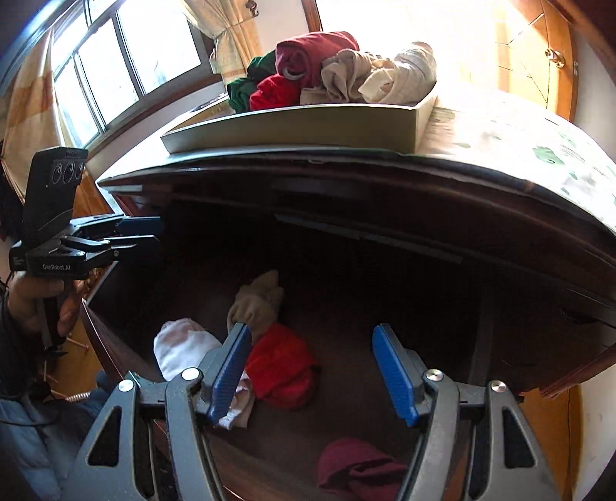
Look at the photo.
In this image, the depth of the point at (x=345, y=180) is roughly 127 millimeters.
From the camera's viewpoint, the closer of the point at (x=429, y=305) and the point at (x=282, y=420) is the point at (x=282, y=420).
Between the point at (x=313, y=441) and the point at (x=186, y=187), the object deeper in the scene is the point at (x=186, y=187).
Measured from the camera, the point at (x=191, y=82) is 849 millimeters away.
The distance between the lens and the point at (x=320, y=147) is 134 millimeters.
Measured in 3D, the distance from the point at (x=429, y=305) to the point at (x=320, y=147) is 197 millimeters.
